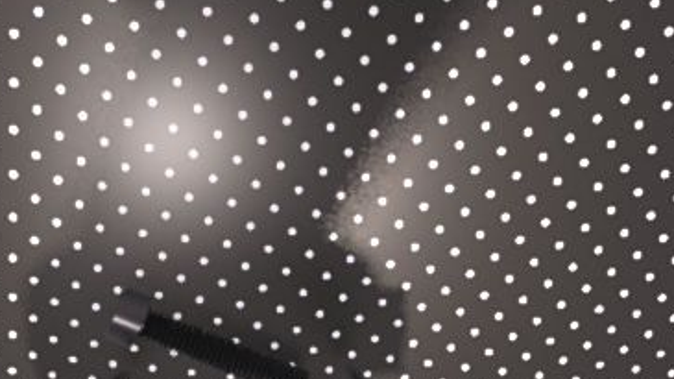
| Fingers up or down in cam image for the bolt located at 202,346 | Up. |
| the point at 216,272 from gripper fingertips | 3.0 cm. |
